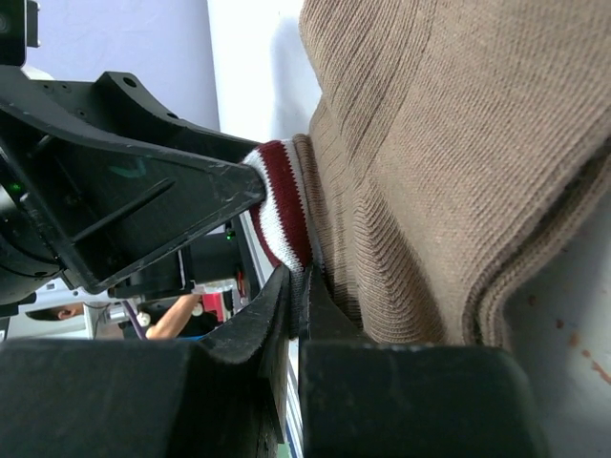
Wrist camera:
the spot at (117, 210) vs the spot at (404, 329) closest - The spot at (404, 329).
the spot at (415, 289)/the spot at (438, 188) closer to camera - The spot at (438, 188).
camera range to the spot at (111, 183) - 15.4 centimeters.
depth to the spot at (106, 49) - 56.7 centimeters.
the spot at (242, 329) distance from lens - 8.3 centimeters.
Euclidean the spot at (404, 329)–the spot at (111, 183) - 12.9 centimeters.
